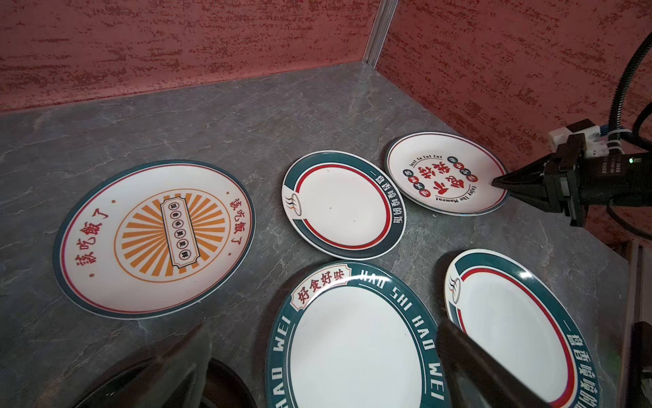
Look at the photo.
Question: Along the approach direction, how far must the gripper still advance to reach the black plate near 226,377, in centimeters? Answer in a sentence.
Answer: The remaining forward travel before the fingers are even with the black plate near 226,377 is 4.6 centimeters.

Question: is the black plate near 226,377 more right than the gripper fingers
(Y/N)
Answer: N

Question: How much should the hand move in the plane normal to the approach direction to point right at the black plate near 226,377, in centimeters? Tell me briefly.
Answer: Move the gripper 7.8 centimeters left and 11.4 centimeters down.

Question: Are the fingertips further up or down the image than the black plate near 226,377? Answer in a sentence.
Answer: In the image, the fingertips appear further up.

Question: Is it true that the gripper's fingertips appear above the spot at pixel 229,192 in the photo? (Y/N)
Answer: N.

